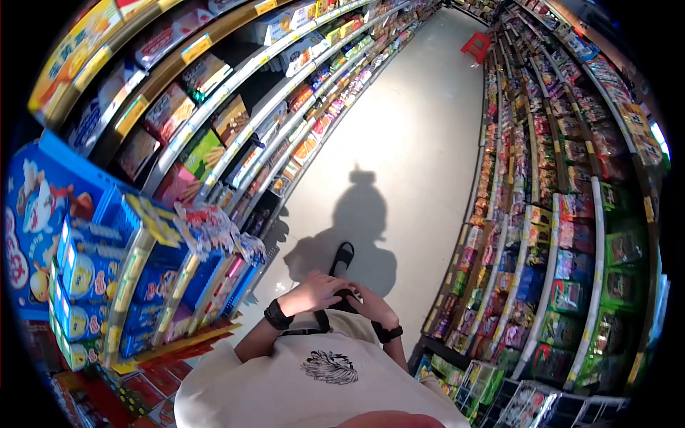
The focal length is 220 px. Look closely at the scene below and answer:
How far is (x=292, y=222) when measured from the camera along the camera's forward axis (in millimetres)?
1525

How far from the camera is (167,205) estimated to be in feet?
1.740

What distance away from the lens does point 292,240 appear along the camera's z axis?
4.934 ft

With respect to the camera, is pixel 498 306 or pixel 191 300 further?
pixel 498 306

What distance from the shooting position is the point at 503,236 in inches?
43.89

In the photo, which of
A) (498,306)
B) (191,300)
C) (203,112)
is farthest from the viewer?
(498,306)

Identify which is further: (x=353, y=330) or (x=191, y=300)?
(x=191, y=300)

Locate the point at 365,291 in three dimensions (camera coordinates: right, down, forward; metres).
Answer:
(0.058, 0.167, 0.535)

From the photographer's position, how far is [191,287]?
62.7 cm

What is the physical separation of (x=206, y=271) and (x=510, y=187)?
1.863m

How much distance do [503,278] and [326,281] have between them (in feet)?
3.478

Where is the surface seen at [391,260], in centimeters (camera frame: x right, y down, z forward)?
(35.3, 25.8, 153.9)

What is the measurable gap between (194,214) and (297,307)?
1.261 feet

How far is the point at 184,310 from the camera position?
24.22 inches

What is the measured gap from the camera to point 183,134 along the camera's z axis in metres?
0.447

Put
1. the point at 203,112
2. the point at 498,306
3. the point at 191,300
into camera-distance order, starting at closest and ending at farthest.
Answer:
1. the point at 203,112
2. the point at 191,300
3. the point at 498,306

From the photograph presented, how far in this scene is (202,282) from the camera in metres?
0.649

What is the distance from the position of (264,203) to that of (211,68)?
982 mm

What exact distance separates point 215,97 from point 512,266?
1.578 meters

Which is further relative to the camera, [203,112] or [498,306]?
[498,306]

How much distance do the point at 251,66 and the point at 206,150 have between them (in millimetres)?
312

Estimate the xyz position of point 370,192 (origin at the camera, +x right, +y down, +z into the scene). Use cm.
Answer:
(20.7, -24.0, 160.2)

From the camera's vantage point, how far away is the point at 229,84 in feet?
1.620
